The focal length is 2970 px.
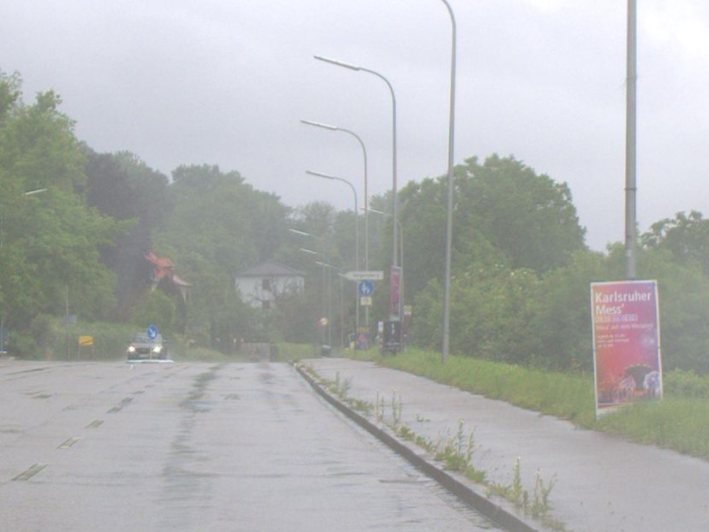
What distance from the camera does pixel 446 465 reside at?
2863 centimetres

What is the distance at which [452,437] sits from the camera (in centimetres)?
3161

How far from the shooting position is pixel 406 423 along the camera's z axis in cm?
3558

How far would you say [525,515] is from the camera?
21.3 m

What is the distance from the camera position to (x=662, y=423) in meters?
31.4
